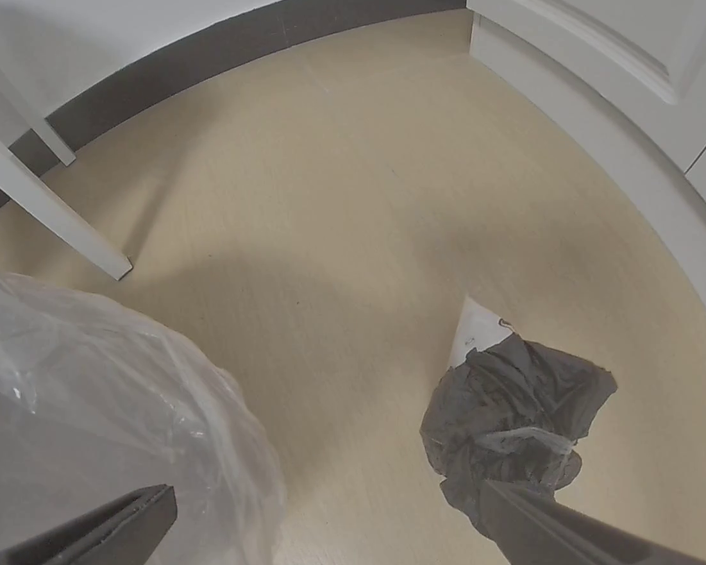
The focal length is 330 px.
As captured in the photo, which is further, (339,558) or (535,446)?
(339,558)

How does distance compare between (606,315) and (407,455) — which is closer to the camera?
(407,455)

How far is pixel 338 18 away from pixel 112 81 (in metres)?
0.44

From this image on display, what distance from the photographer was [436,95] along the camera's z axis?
18.18 inches

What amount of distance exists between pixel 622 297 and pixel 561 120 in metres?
0.27

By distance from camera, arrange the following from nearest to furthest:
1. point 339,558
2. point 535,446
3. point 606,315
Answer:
point 535,446 < point 339,558 < point 606,315

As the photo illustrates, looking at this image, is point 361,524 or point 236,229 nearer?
point 361,524

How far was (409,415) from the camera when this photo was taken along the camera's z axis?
0.26m

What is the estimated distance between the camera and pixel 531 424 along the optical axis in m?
0.12

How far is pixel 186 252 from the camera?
1.179ft

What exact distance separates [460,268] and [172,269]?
1.030 feet

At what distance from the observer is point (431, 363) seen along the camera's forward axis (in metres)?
0.28

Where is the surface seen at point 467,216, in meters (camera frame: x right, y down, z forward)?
(0.123, -0.072, 0.351)

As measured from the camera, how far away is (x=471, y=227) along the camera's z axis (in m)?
0.34

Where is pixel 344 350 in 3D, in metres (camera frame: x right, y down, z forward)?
(-0.007, 0.060, 0.291)

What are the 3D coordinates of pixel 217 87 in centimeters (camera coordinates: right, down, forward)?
(-23.9, -36.3, 53.8)

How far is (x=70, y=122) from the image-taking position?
466 millimetres

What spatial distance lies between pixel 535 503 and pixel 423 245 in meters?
0.28

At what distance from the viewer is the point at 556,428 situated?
4.51 inches

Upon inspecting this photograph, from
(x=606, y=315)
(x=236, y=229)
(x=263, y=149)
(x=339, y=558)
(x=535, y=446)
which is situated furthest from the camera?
(x=263, y=149)

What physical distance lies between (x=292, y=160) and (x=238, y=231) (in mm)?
121

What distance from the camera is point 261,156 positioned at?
423 mm

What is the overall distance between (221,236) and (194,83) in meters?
0.41
